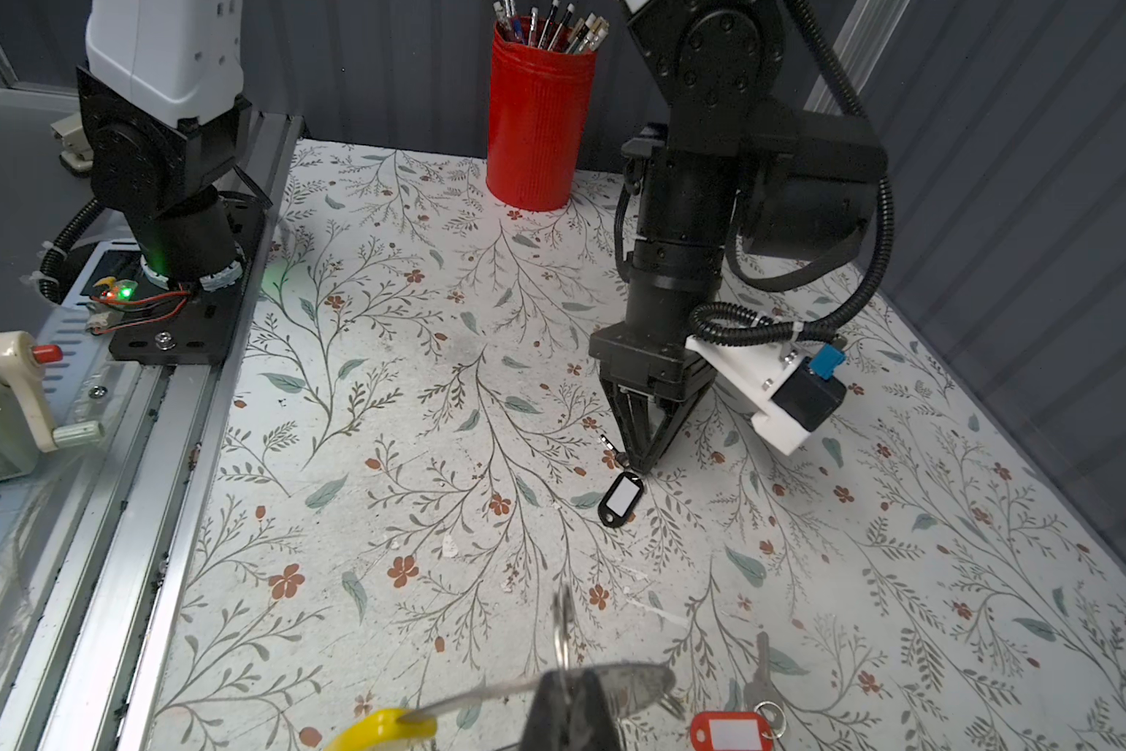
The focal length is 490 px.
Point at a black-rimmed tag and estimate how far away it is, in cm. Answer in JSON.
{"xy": [619, 501], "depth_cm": 36.0}
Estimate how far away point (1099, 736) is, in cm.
32.6
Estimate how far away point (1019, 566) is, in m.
0.40
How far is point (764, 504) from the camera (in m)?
0.39
